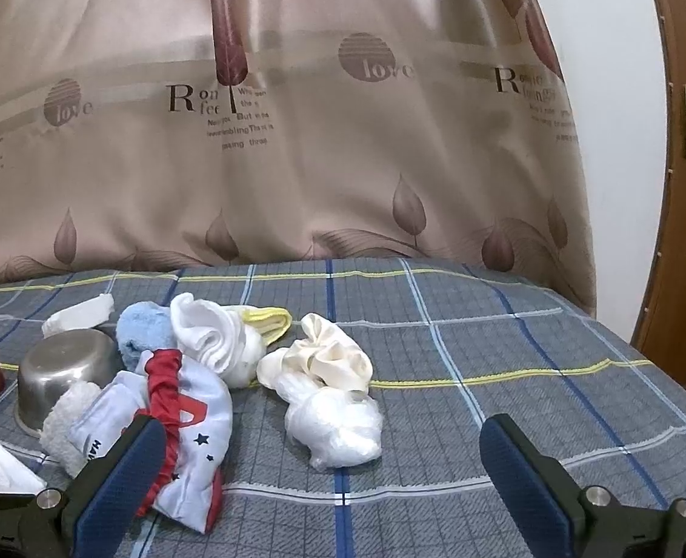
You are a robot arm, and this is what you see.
Query: How far off is the point at (82, 347) from whoever took this picture? Tell me briefly.
Result: 244 millimetres or so.
Query: Taking depth into account, what's the distance between the point at (239, 320) and the point at (414, 233)? Tell me briefly.
Result: Close to 358 millimetres.
Query: Please report the distance between the lens and the point at (609, 354). Tell me briefly.
Result: Somewhere near 318 millimetres.
